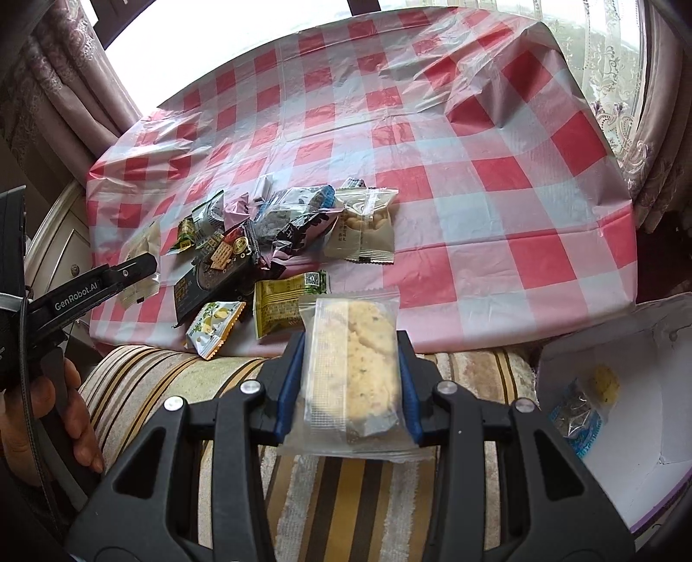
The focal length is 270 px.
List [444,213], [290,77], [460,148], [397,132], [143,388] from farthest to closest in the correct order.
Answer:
[290,77], [397,132], [460,148], [444,213], [143,388]

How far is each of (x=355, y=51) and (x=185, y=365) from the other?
580 mm

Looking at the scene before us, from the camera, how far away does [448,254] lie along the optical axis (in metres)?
0.211

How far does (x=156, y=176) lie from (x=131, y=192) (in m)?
0.072

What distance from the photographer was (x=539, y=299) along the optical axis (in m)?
0.167

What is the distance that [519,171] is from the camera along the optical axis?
236 mm

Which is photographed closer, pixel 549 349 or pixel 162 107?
pixel 549 349

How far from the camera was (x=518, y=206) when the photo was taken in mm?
215

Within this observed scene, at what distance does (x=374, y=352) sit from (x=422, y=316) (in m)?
0.098

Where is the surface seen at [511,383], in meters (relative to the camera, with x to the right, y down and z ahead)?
(0.102, 0.072, 0.135)

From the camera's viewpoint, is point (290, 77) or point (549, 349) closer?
point (549, 349)

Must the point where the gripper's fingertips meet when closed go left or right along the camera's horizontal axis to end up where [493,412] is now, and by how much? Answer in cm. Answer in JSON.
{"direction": "right", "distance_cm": 4.4}

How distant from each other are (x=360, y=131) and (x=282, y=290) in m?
0.266

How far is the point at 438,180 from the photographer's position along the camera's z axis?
10.20 inches

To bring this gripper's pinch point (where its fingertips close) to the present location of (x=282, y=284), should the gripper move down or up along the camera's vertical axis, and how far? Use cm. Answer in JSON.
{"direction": "up", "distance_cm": 2.3}

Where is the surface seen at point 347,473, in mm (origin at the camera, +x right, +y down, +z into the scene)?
(-2, 93, 95)

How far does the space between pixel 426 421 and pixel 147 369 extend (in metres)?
0.237

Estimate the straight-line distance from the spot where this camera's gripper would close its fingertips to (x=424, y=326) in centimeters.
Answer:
7.7

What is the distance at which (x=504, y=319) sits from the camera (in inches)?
6.64

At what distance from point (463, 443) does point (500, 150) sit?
0.315 metres

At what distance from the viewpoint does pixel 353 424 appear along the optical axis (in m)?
0.083

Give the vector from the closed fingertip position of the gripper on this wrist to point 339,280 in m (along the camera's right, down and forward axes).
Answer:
(-0.011, -0.027, 0.098)

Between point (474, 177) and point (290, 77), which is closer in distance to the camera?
point (474, 177)

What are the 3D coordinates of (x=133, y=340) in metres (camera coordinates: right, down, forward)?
(-0.295, 0.097, 0.262)

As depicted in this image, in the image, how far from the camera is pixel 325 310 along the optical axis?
0.394ft

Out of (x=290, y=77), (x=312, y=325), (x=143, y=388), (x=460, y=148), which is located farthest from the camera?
(x=290, y=77)

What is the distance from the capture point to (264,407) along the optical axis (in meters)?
0.072
